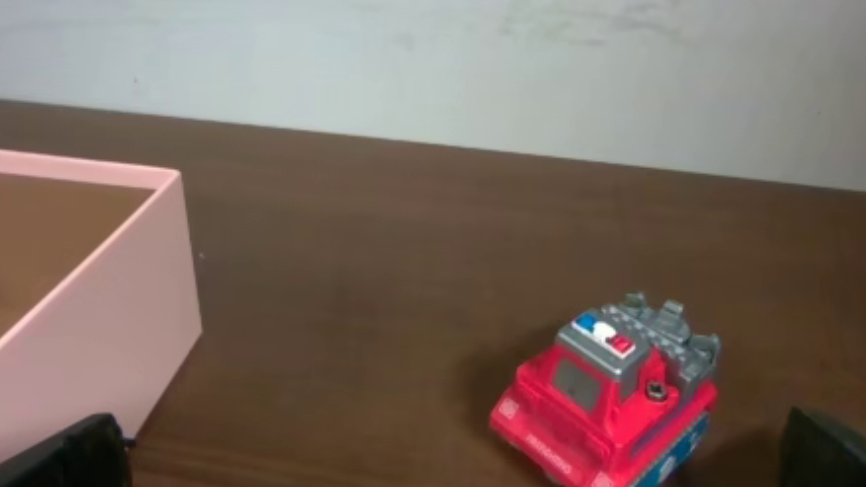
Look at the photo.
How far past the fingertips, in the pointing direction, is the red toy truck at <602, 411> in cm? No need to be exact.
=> approx. 13 cm
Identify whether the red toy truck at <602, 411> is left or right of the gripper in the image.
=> right
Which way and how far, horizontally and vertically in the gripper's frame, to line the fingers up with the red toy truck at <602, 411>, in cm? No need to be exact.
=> 7 cm to the right, 11 cm down
